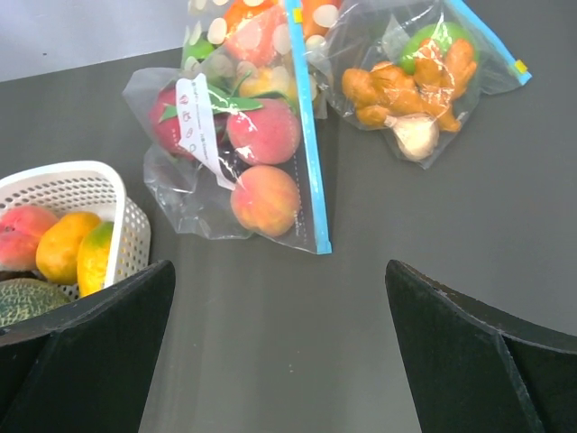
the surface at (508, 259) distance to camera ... 329 mm
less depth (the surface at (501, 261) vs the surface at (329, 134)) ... The surface at (501, 261)
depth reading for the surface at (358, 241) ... 374 mm
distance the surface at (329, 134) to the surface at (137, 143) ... 285 mm
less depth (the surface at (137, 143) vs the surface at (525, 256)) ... The surface at (525, 256)
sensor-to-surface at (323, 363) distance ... 342 mm
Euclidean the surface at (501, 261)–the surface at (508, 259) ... 6 mm
